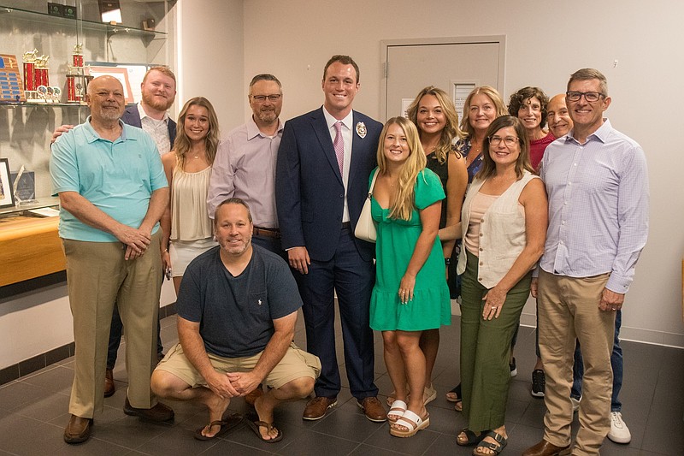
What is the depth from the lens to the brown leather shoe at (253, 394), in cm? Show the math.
Opposite edges: (260, 385), (247, 404)
Actual size across the view: about 11.8 cm
Apparent size = sqrt((260 - 247)^2 + (404 - 385)^2) = 23 px
Focal length: about 680 px
Distance from the camera = focal length * actual size / apparent size = 680 * 11.8 / 23 = 348.9 cm
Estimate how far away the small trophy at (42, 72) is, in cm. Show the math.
Opposite edges: (41, 55), (42, 85)
Actual size across the view: about 18.4 cm
Apparent size = sqrt((42 - 41)^2 + (85 - 55)^2) = 30 px
Distance from the camera = focal length * actual size / apparent size = 680 * 18.4 / 30 = 417.1 cm
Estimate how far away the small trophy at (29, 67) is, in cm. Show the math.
Opposite edges: (30, 50), (29, 91)
Actual size across the view: about 24.4 cm
Apparent size = sqrt((30 - 29)^2 + (91 - 50)^2) = 41 px
Distance from the camera = focal length * actual size / apparent size = 680 * 24.4 / 41 = 404.7 cm
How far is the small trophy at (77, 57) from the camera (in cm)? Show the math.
Opposite edges: (77, 43), (78, 67)
Actual size across the view: about 15.7 cm
Apparent size = sqrt((78 - 77)^2 + (67 - 43)^2) = 24 px
Distance from the camera = focal length * actual size / apparent size = 680 * 15.7 / 24 = 444.8 cm
